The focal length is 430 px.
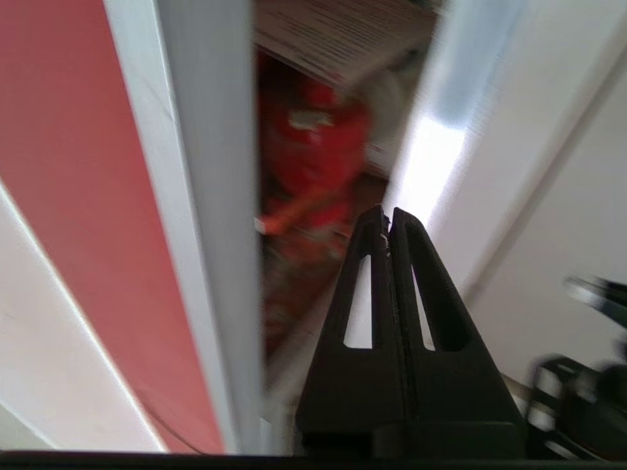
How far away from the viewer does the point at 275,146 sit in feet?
1.430

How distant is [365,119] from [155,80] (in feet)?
1.086

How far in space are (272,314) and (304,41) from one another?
30.2 centimetres

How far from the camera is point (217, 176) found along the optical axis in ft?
0.600

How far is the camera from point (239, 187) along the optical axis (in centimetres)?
19.2

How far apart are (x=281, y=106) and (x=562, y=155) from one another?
651 millimetres

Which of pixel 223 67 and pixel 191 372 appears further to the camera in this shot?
pixel 191 372

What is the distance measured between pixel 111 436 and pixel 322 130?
1.476ft

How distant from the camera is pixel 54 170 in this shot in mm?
252

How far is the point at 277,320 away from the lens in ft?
1.666

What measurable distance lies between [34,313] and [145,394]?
0.165 metres

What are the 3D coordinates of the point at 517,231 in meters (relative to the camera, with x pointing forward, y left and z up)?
(0.938, -0.469, 0.009)

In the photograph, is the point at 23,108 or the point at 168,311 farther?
the point at 168,311

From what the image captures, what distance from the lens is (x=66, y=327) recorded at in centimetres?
40.3

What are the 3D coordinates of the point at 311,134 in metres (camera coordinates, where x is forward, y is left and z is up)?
(0.414, 0.001, 0.098)

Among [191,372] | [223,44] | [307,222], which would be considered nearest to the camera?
[223,44]

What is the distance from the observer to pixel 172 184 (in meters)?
0.188

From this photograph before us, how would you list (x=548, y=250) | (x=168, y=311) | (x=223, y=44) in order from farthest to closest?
(x=548, y=250)
(x=168, y=311)
(x=223, y=44)

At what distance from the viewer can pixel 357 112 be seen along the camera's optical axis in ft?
1.459

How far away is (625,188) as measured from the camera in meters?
0.790

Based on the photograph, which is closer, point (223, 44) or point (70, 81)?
point (223, 44)

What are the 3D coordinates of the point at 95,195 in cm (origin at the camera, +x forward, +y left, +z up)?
(24.3, 11.9, 2.2)

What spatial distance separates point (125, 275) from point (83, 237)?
0.117 feet
